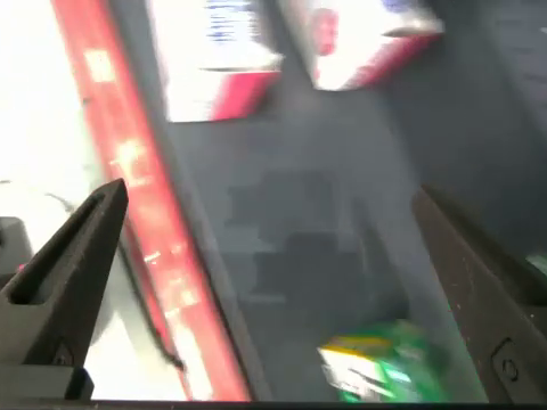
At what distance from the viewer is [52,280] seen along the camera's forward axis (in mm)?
80

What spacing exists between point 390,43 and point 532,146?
0.541ft

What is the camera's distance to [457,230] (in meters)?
0.10

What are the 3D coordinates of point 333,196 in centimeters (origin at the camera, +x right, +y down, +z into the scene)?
(4.0, -0.6, 25.9)

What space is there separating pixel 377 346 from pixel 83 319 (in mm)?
167

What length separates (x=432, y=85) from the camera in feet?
0.95

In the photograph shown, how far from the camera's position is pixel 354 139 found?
0.881ft

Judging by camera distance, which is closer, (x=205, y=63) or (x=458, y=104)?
(x=205, y=63)

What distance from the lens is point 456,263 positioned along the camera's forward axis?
0.328ft

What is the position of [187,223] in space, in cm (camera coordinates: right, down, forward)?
(-5.2, 1.1, 22.3)

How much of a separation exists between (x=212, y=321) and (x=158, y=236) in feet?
0.20

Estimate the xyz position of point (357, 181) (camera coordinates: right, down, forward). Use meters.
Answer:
(0.058, -0.016, 0.266)

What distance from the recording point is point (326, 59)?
25.4cm

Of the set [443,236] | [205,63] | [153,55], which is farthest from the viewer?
[153,55]

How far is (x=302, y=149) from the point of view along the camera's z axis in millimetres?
257

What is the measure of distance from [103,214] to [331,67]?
200mm

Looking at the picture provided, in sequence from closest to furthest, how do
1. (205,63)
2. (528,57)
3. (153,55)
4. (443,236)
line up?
1. (443,236)
2. (205,63)
3. (153,55)
4. (528,57)

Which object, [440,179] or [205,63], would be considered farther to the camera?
[440,179]

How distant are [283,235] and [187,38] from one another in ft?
0.42

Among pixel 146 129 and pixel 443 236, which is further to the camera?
pixel 146 129

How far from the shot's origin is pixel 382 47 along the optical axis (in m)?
0.22

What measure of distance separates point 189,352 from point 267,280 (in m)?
0.06

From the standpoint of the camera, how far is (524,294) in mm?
84
